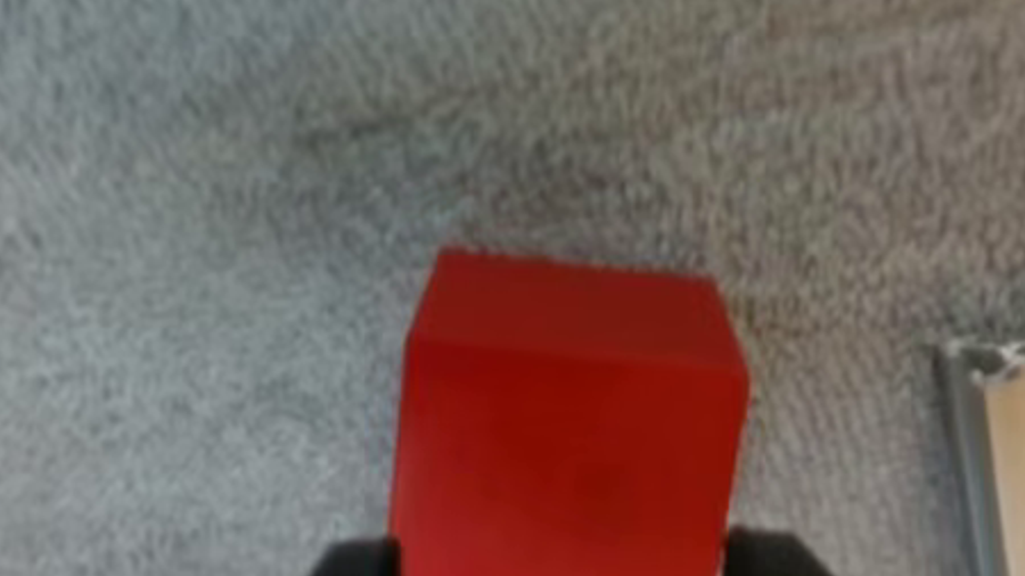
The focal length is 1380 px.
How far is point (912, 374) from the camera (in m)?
0.200
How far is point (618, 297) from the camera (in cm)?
18.3
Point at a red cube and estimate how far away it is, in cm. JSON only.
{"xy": [572, 415], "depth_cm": 16.1}
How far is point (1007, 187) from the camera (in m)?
0.193
